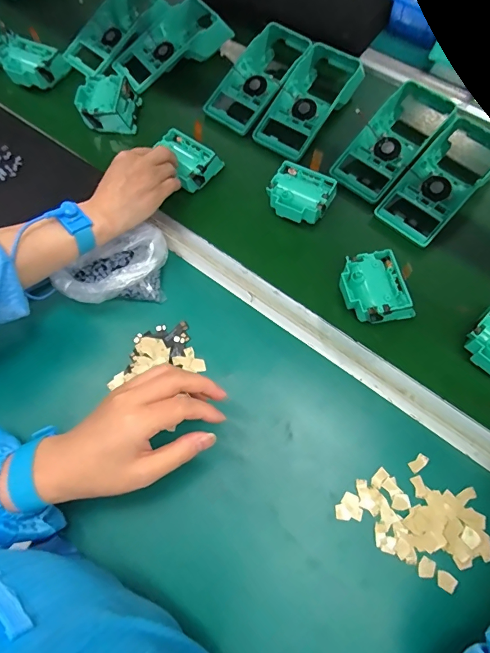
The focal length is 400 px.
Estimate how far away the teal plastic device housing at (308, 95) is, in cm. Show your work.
Edges: (343, 52), (276, 153)
Actual size: about 17.8 cm
Size in the image = sqrt((343 - 276)^2 + (153 - 52)^2) = 121 px
Depth = focal length * actual size / size in the image = 400 * 17.8 / 121 = 58.8 cm
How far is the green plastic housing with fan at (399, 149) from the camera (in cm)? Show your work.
Edges: (435, 92), (349, 190)
Actual size: about 17.7 cm
Size in the image = sqrt((435 - 349)^2 + (190 - 92)^2) = 130 px
Depth = focal length * actual size / size in the image = 400 * 17.7 / 130 = 54.5 cm
